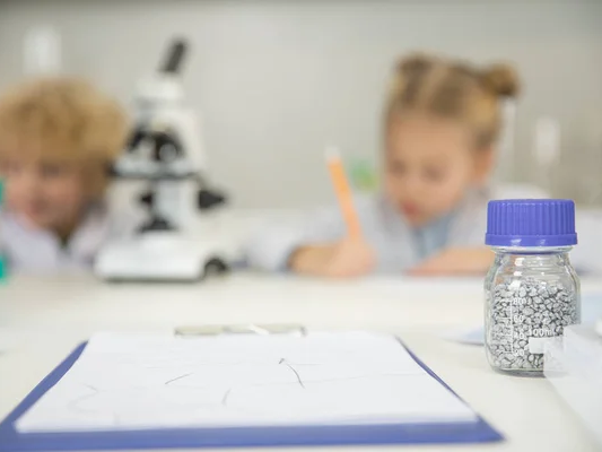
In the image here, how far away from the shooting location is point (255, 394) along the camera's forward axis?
0.49m

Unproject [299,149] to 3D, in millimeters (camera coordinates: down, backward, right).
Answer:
(-196, -2025, -3)

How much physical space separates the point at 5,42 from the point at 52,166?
526 millimetres

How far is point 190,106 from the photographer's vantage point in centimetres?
203

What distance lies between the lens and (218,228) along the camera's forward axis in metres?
1.99

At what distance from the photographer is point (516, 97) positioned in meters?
1.97

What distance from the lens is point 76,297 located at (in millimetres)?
1091

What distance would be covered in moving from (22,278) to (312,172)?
33.5 inches

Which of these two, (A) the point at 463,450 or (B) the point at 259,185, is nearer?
(A) the point at 463,450

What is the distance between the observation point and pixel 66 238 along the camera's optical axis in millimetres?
1815

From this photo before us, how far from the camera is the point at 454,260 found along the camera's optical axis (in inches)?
55.4

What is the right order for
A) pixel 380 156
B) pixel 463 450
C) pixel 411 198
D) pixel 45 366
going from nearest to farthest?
pixel 463 450, pixel 45 366, pixel 411 198, pixel 380 156

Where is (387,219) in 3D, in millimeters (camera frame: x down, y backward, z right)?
(-14, -1771, 195)

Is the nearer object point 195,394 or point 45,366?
point 195,394

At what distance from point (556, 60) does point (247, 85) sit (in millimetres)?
790

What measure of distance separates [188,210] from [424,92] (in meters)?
0.58

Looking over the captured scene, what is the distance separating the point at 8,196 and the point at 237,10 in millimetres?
749

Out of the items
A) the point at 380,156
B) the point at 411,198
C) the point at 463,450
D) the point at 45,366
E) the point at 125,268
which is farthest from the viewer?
the point at 380,156

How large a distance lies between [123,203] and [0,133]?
1.30ft

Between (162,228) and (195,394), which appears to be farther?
(162,228)

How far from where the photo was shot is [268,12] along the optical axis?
6.64 ft

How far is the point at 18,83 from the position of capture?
2.04 m

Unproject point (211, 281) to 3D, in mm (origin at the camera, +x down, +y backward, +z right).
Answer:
(94, -1319, -150)
